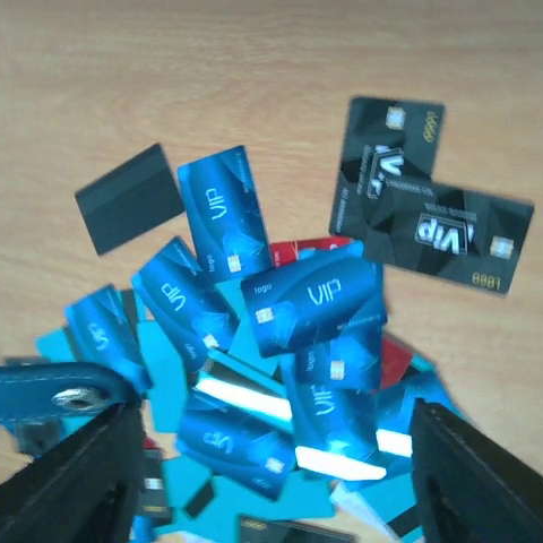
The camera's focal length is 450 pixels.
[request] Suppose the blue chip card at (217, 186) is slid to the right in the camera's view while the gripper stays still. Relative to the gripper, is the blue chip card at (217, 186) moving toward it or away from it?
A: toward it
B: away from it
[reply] A
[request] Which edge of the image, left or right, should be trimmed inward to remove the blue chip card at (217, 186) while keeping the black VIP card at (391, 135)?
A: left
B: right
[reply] A
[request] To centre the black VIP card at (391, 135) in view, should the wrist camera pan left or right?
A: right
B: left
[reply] A
